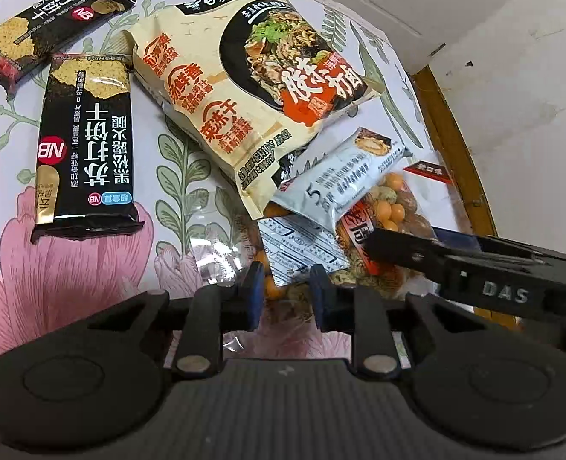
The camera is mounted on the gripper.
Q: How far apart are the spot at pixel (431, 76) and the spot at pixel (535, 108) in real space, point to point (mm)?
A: Straight line: 612 millimetres.
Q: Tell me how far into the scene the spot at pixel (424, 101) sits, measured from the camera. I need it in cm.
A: About 145 centimetres from the camera.
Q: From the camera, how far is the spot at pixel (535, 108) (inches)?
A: Estimated at 38 inches.
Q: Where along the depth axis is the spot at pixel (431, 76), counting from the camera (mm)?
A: That's 1402 millimetres.
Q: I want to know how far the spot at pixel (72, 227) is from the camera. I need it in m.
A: About 0.13 metres from the camera.
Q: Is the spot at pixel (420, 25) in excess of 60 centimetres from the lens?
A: Yes.
